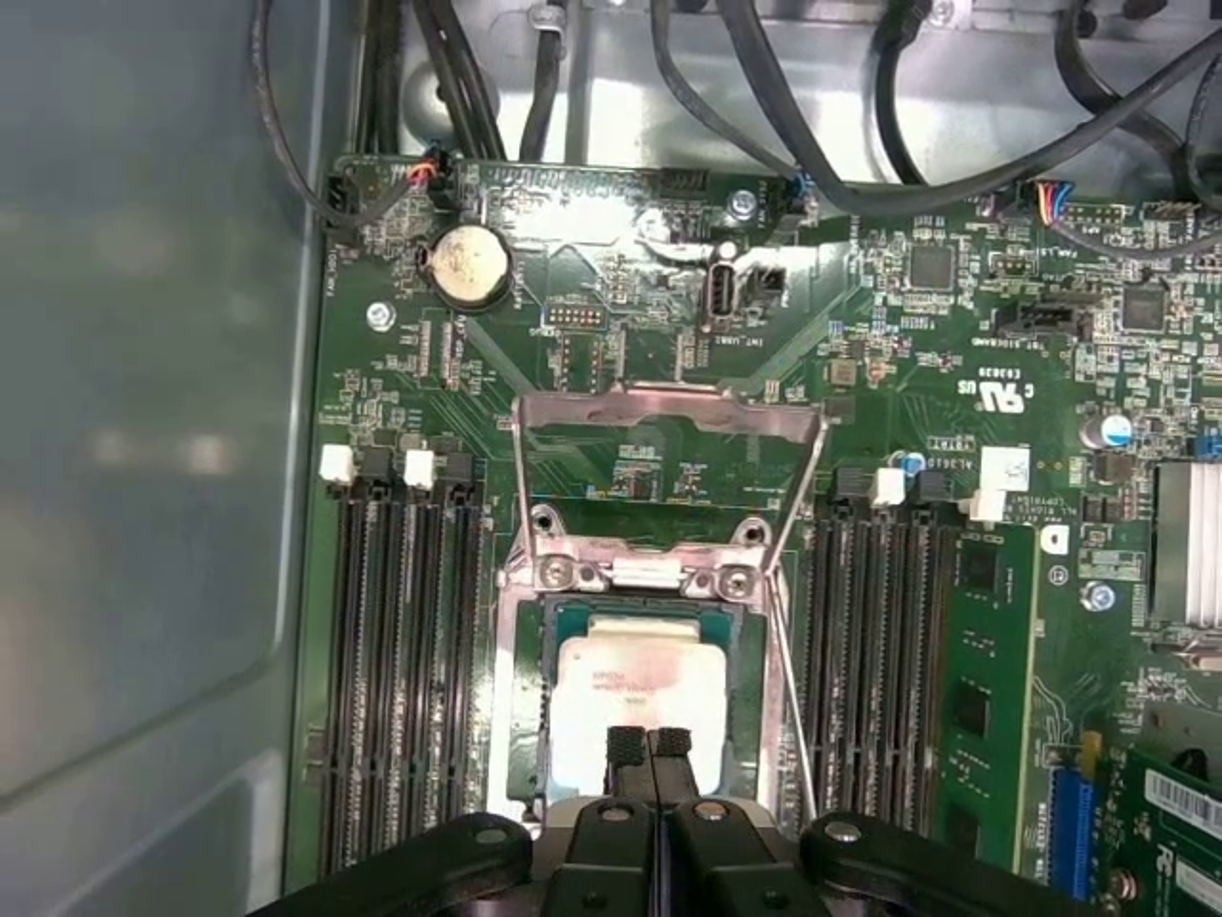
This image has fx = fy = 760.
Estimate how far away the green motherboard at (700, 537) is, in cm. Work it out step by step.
Physical size ≈ 22.4 cm
Opposite edges: (311, 522), (1154, 556)
Size in pixels = √((1154 - 311)² + (556 - 522)²) = 844 px
Distance = focal length × physical size / size in pixels = 760 × 22.4 / 844 = 20.2 cm
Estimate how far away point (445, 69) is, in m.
0.212
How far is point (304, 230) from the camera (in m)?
0.195
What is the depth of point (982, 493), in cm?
18.0
